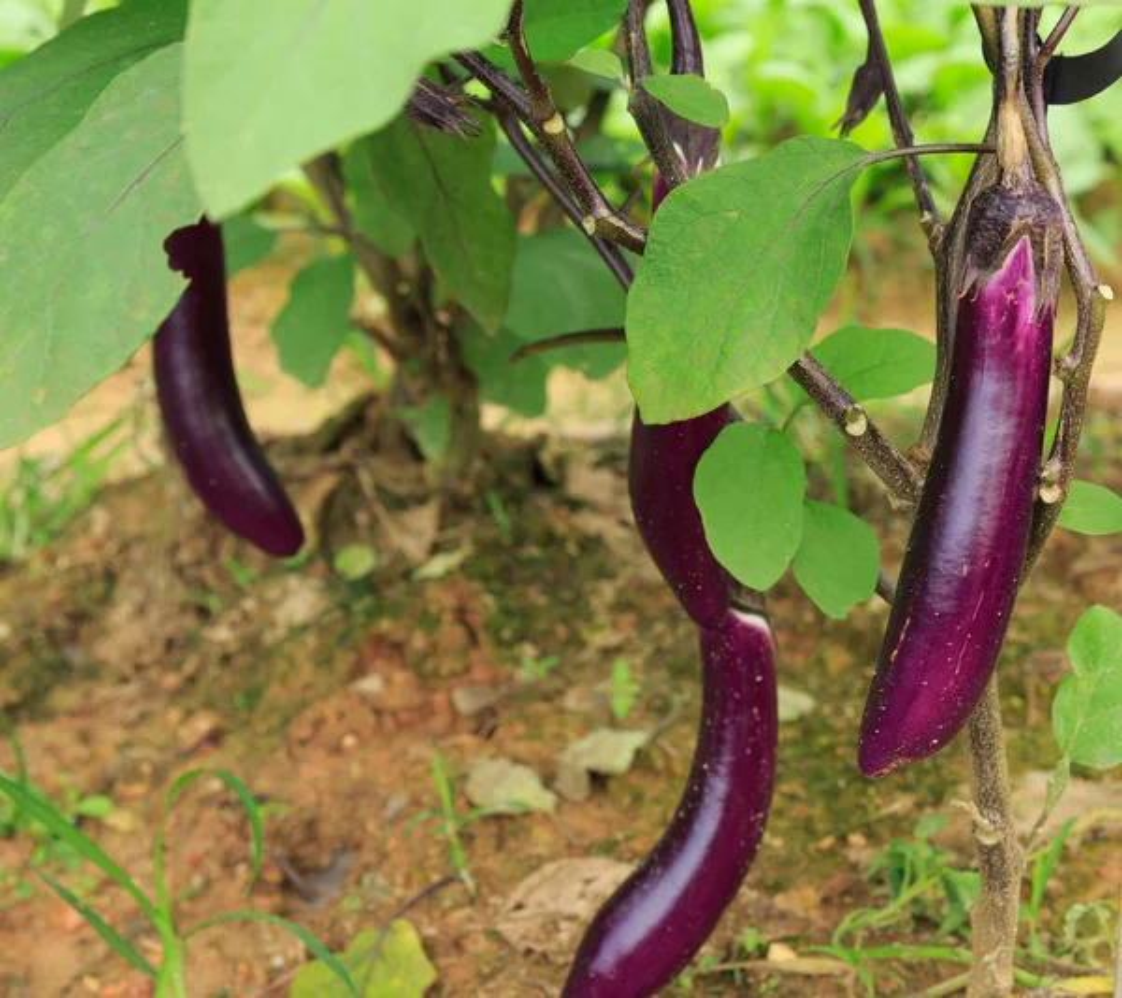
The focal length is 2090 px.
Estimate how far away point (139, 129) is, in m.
0.780
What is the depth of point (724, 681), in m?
0.991
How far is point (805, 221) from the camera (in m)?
0.788
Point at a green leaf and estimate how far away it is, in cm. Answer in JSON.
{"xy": [739, 277], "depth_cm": 78.4}
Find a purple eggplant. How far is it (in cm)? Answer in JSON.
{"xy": [971, 492], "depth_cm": 74.7}
